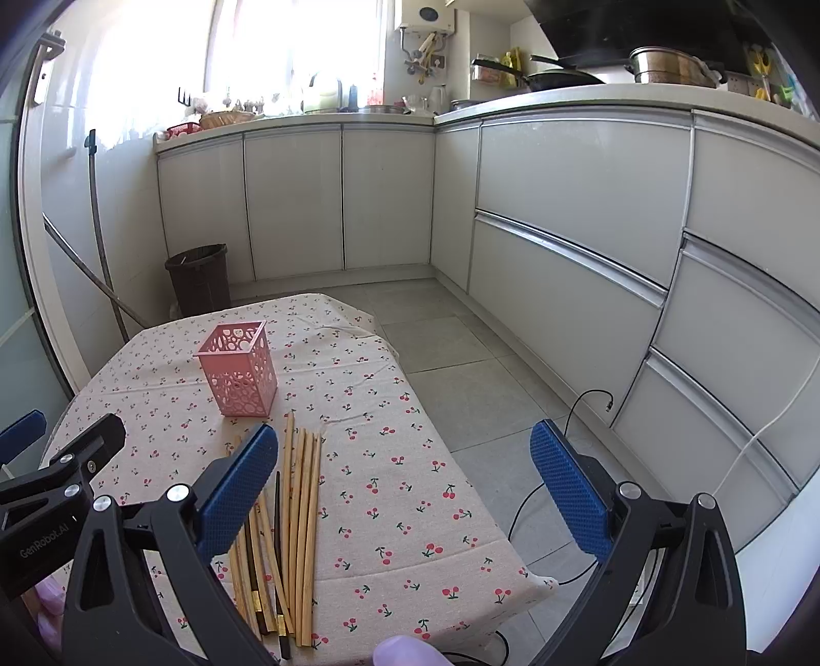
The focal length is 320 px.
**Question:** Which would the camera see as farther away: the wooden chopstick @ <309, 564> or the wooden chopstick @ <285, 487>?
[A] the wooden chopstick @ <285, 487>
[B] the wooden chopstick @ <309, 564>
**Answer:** [A] the wooden chopstick @ <285, 487>

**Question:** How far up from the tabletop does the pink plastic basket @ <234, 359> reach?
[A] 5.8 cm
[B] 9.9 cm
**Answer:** [B] 9.9 cm

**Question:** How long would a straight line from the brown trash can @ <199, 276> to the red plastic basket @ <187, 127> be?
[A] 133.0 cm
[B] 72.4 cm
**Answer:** [B] 72.4 cm

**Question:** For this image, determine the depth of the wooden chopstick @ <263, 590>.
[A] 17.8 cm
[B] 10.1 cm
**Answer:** [A] 17.8 cm

